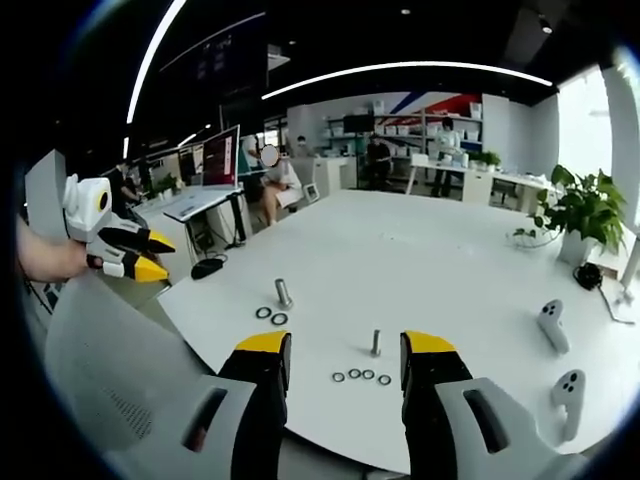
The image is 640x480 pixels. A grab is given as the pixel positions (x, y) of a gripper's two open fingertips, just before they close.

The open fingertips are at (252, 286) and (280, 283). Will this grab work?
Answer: No

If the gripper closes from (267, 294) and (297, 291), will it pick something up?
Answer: Yes

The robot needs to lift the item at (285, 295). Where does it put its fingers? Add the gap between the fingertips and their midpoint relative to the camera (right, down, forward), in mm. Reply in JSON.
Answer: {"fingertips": [[271, 293], [293, 292]], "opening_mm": 46, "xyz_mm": [-108, 103, 400]}

